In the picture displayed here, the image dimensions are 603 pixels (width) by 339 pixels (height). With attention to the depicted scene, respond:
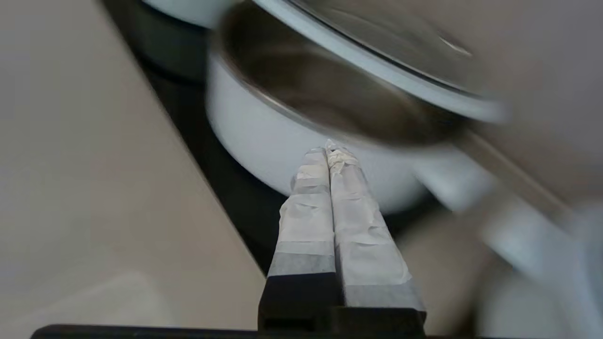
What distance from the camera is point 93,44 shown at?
1.382ft

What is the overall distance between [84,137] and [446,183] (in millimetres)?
368

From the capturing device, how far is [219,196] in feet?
1.02

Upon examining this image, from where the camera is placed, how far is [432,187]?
29.9cm

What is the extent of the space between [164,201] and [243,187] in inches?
3.15

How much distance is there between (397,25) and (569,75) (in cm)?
23.7

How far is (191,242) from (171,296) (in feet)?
0.15

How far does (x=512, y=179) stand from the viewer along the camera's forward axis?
0.46 metres

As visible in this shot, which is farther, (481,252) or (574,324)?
(481,252)

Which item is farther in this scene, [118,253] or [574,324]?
[118,253]

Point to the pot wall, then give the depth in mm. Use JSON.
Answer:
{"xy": [254, 137], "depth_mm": 298}

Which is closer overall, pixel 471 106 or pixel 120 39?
pixel 471 106

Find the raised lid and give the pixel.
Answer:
(377, 70)

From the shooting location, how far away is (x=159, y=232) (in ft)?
0.88

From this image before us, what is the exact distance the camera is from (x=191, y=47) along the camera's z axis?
0.48 meters

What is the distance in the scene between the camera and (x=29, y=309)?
204mm

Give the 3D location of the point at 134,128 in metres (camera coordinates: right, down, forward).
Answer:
(-0.189, -0.048, 0.338)

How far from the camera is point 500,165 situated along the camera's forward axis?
479 millimetres

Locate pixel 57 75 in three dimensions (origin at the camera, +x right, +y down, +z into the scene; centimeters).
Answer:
(-29.7, -11.5, 36.1)
